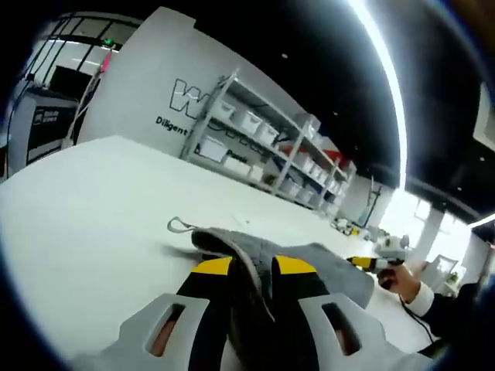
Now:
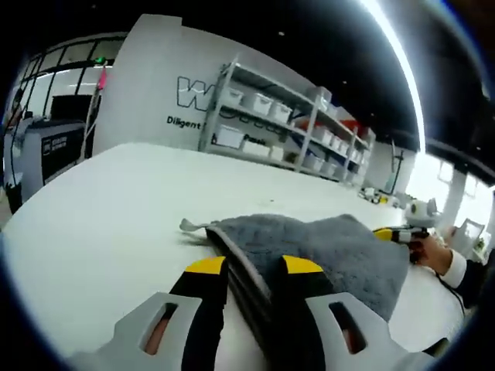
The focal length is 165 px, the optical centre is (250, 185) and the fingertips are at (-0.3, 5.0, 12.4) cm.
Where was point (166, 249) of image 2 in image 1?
[151, 255]
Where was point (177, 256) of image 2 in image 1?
[161, 264]
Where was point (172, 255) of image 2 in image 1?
[156, 262]
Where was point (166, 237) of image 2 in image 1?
[151, 244]
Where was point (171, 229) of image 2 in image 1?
[155, 237]
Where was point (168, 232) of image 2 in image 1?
[153, 239]
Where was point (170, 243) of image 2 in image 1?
[154, 248]
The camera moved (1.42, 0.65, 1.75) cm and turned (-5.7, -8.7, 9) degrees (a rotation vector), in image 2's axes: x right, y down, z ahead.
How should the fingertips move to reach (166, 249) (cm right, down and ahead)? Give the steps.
Match in image 1: (151, 255)
Lens distortion: too large to triangulate
Depth ~ 14.8 cm
Right of the camera ~ -8.8 cm
Down from the camera ~ 6.7 cm
From the fingertips = (right, down, depth) - fingertips = (-8.8, 6.7, 14.8) - (-0.3, 5.0, 12.4) = (-8.5, 1.7, 2.4) cm
Between the fingers? no
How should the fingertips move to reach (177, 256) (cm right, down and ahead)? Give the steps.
Match in image 1: (161, 264)
Lens distortion: too large to triangulate
Depth ~ 14.4 cm
Right of the camera ~ -7.4 cm
Down from the camera ~ 7.3 cm
From the fingertips = (right, down, depth) - fingertips = (-7.4, 7.3, 14.4) - (-0.3, 5.0, 12.4) = (-7.1, 2.3, 2.0) cm
Between the fingers? no
